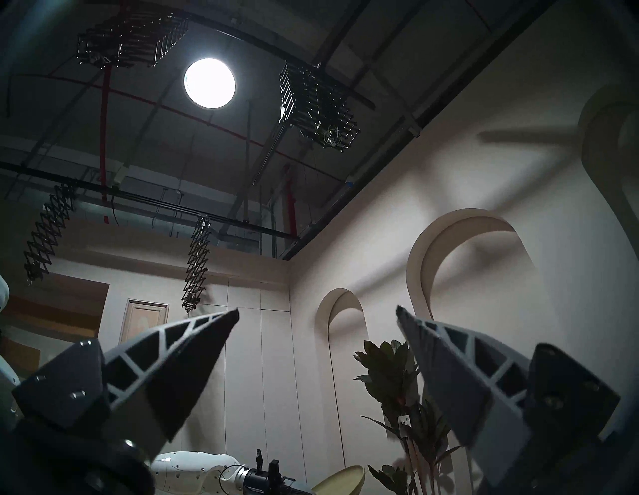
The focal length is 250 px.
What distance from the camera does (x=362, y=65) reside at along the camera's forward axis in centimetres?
297.4

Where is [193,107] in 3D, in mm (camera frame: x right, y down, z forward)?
(-1790, -2051, 3235)

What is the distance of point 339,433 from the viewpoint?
7.115 ft

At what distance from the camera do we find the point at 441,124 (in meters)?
1.770

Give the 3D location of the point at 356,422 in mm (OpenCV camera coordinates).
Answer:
(366, 1595, 2067)

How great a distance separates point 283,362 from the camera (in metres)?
2.687

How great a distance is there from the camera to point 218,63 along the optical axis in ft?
5.558

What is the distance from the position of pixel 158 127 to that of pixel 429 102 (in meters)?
3.814

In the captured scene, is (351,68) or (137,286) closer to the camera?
(137,286)

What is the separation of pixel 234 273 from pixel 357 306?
150.5 centimetres

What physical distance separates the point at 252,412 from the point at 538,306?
99.21 inches

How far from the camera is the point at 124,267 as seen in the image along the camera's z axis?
2.265 meters

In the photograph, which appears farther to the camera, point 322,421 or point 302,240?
point 302,240

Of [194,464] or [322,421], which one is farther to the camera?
[322,421]

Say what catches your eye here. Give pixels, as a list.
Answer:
- round olive-beige plate (340,480)

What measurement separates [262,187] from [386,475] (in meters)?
4.577

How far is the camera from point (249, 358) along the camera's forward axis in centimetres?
251.0

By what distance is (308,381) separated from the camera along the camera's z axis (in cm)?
248.9
